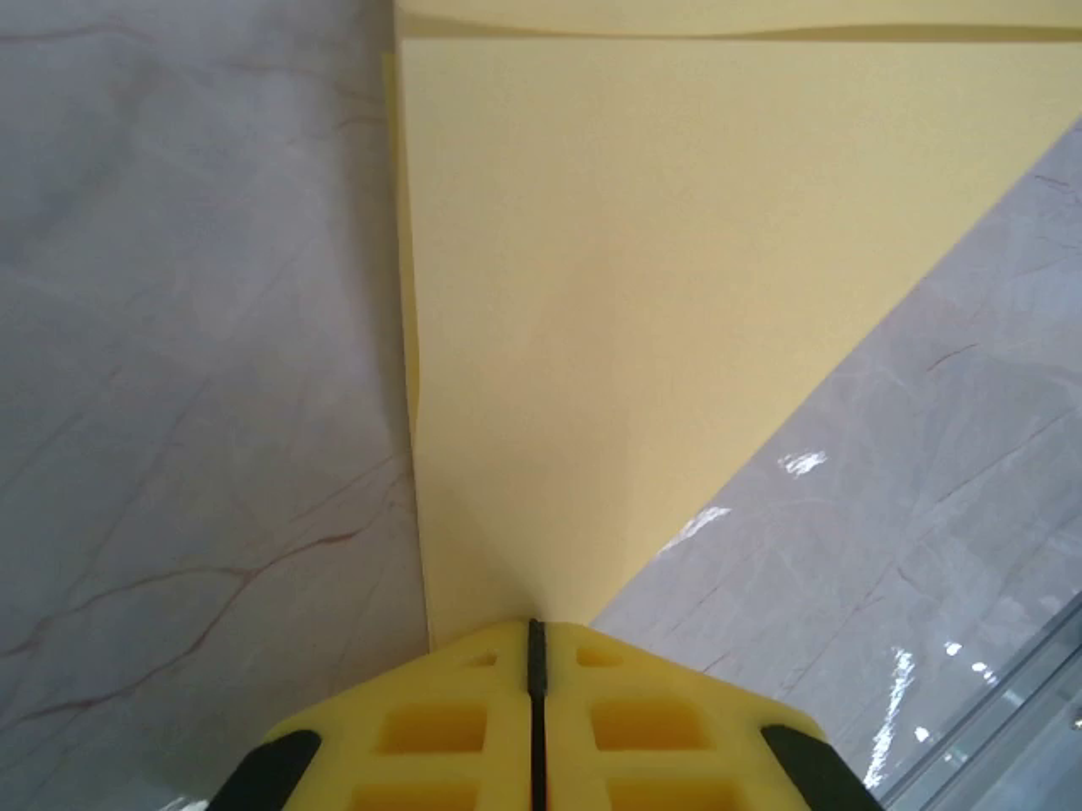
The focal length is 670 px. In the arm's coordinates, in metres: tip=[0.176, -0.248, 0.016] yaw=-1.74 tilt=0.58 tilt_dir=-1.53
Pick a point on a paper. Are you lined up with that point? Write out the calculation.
Paper: pixel (660, 228)
Going straight down, the gripper lands at: (528, 649)
Error right in the picture ≈ 0.019 m
Error up in the picture ≈ 0.058 m
Picture right, in the arm's axes = (cos(yaw), sin(yaw)) = (cos(-1.74), sin(-1.74)) = (-0.168, -0.986)
Picture up, in the arm's axes = (-sin(yaw), cos(yaw)) = (0.986, -0.168)
Move = error right · picture right + error up · picture up = 0.019 · (-0.168, -0.986) + 0.058 · (0.986, -0.168) = (0.054, -0.028) m
Goal = tip + move = (0.176, -0.248) + (0.054, -0.028) = (0.230, -0.276) m
Length of the move = √(0.054² + (-0.028)²) = 0.061 m
Lined up (within 0.02 m)? 0.061 ≥ 0.02, so no
